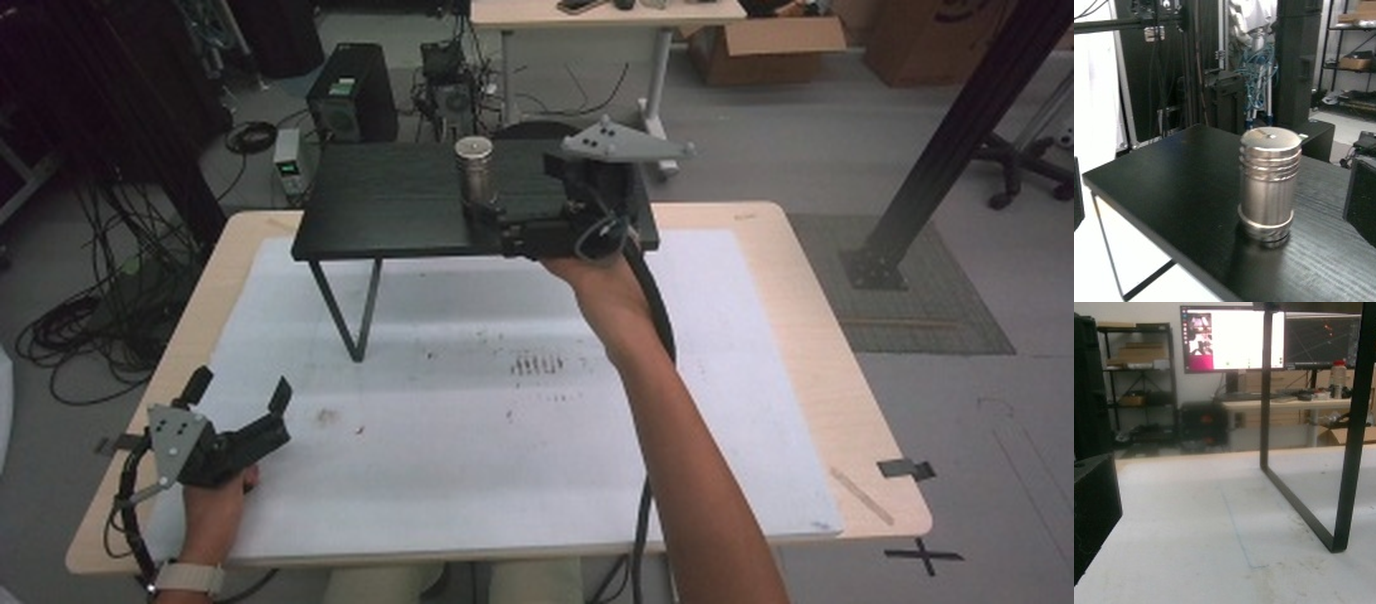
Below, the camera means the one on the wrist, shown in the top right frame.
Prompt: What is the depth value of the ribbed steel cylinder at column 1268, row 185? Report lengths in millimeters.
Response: 186

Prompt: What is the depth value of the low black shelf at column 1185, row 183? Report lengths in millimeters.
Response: 288

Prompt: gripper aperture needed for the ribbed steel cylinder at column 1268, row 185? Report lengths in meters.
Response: 0.038

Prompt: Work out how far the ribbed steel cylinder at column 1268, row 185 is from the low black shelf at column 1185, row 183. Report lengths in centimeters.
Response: 11.7

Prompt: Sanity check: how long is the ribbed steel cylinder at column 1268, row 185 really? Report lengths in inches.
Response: 3.5

